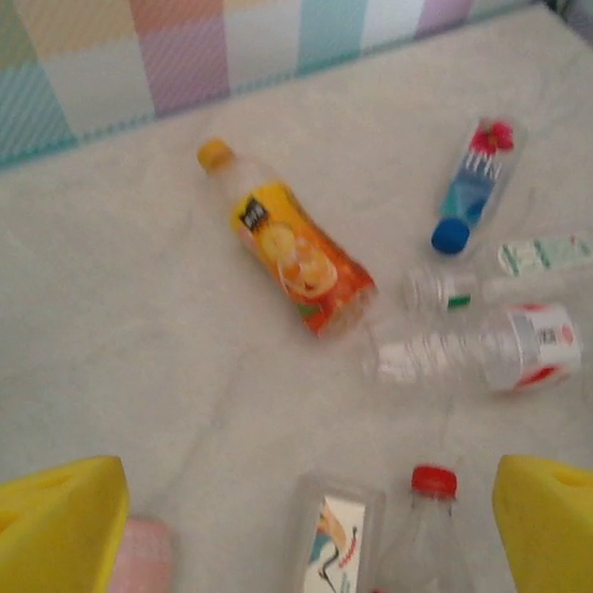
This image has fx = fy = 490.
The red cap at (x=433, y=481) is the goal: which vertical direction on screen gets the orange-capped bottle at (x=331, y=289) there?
down
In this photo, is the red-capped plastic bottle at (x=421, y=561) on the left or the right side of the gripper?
right
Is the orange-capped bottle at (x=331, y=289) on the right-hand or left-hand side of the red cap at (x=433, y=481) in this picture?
left
